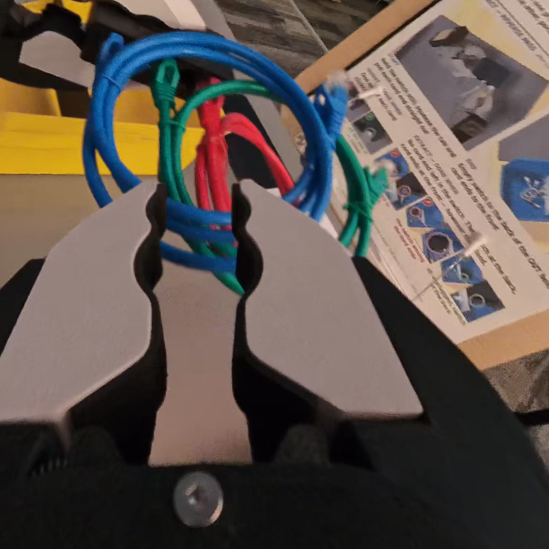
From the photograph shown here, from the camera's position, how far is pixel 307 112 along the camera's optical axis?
19.6cm

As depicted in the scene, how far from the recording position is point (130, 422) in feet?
0.25

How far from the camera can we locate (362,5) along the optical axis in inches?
165.49

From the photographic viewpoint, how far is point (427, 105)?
409mm

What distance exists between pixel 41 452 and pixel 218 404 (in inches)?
14.50

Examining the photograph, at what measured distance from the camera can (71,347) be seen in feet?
0.23

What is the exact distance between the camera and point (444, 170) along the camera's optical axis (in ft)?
1.34

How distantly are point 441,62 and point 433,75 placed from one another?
0.52 inches

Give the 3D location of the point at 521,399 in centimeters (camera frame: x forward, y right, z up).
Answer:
(231.2, 111.3, -54.0)

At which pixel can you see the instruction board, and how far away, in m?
(502, 143), 0.391 m

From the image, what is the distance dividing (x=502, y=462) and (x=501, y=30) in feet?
1.42

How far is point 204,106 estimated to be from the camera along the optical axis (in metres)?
0.20

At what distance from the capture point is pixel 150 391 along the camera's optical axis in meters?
0.07

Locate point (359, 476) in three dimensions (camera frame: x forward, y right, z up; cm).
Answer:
(6.0, 1.0, -2.4)
